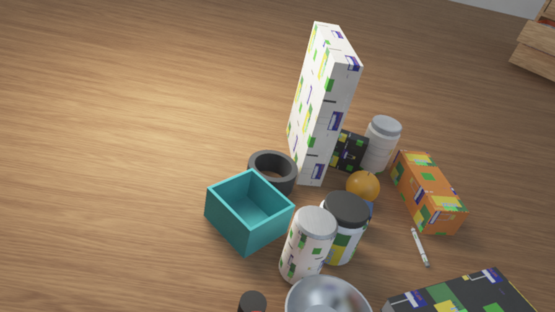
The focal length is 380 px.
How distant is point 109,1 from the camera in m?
1.412

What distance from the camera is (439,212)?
0.722 meters

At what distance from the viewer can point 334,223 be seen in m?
0.556

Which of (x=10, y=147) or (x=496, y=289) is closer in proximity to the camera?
(x=496, y=289)

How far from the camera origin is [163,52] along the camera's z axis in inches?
45.92

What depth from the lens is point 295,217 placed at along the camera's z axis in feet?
1.815

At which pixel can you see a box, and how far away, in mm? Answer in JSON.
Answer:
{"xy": [427, 194], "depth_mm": 753}

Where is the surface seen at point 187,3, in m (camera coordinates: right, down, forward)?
(-0.371, -0.629, 1.572)

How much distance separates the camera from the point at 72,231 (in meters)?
0.599

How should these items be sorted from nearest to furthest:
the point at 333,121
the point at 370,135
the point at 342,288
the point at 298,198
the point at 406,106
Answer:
the point at 342,288, the point at 333,121, the point at 298,198, the point at 370,135, the point at 406,106

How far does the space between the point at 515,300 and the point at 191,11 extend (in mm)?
1399

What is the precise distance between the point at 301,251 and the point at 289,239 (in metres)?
0.028

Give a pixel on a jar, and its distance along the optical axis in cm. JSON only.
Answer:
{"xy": [380, 143], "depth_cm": 82.5}

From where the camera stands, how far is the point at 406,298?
0.588 meters

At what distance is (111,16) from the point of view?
1.305 m

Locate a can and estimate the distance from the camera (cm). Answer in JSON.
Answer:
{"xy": [307, 243], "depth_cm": 53.9}

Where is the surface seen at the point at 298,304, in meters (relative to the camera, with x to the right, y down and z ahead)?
(0.032, 0.220, 0.563)

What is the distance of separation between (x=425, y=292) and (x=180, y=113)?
65.0 centimetres

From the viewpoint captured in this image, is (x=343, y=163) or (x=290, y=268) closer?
(x=290, y=268)

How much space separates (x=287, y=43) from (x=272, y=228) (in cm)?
97.8
